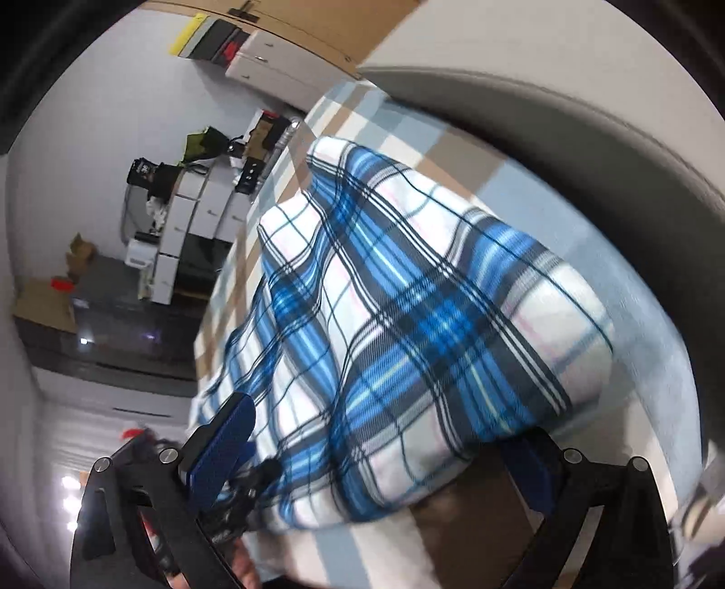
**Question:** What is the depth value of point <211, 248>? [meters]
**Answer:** 1.504

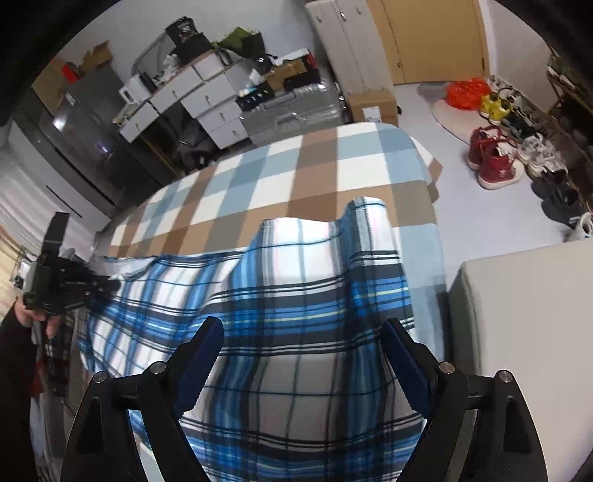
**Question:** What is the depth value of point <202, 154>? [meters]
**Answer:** 1.349

